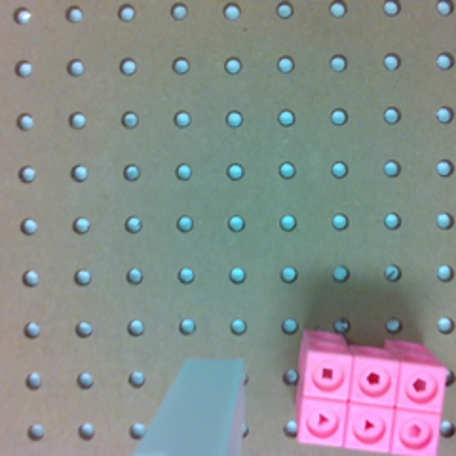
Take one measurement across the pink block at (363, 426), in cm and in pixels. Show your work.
Actual span ~ 1.9 cm
Opposite edges: (346, 425), (391, 430)
Span in the image = sqrt((391 - 346)**2 + (430 - 425)**2) = 45 px
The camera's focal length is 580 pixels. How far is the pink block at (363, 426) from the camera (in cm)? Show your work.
Distance = focal length * actual span / span in the image = 580 * 1.9 / 45 = 24.5 cm
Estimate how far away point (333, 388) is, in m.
0.247
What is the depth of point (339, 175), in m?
0.285
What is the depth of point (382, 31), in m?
0.279
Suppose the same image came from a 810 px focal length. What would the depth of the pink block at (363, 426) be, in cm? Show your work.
Distance = focal length * actual span / span in the image = 810 * 1.9 / 45 = 34.2 cm
